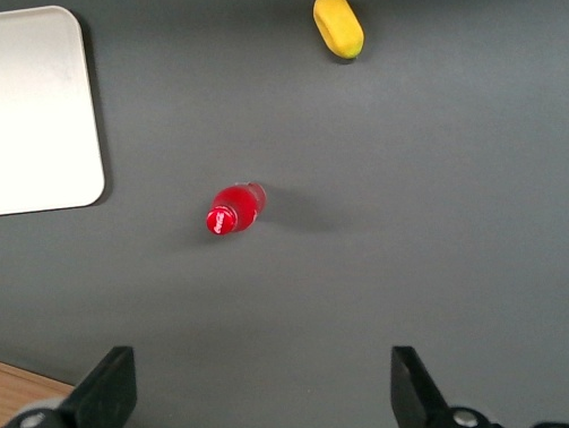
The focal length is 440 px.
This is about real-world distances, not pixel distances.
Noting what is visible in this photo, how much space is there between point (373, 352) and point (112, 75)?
20.89 inches

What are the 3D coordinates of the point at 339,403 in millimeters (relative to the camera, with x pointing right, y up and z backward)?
(82, -280, -648)

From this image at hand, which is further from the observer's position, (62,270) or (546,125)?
(62,270)

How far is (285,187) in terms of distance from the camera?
1.961 feet

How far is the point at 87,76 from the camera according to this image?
578mm

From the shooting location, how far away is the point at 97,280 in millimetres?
625

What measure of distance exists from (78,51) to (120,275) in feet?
1.022

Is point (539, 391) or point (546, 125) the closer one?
point (546, 125)

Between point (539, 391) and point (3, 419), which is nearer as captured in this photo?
point (3, 419)

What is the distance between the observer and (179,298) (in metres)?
0.627

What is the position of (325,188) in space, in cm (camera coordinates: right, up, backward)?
(5.6, 3.5, -59.7)

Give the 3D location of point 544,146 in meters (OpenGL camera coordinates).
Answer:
(0.350, 0.091, -0.579)

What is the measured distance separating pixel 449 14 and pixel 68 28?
50.1cm

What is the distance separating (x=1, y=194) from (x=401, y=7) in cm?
60.0

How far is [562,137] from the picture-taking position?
1.890 feet

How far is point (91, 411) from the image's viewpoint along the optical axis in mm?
114

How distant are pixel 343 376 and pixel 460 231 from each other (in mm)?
268

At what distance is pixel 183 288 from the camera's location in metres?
0.624

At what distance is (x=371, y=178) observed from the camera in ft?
1.945

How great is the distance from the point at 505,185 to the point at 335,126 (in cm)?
24.5

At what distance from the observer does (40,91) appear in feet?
1.910
